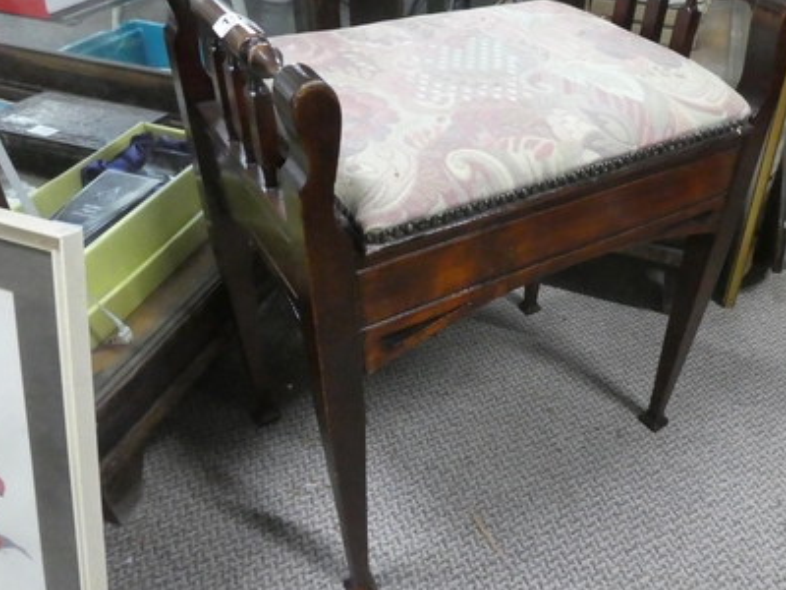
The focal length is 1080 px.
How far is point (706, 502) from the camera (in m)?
1.380
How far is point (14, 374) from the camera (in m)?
0.989
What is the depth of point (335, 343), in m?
1.012
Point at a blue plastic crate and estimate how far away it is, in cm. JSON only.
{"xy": [126, 44], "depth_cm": 168.0}
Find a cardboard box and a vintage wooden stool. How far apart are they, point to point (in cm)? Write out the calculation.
Cardboard box: pixel (132, 236), depth ≈ 126.7 cm
Vintage wooden stool: pixel (460, 168), depth ≈ 100.6 cm
Offset in the image plane ≈ 39.3 cm
Depth offset = 126.7 - 100.6 = 26.1 cm
Distance = √(offset in the image plane² + depth offset²) = √(39.3² + 26.1²) = 47.2 cm
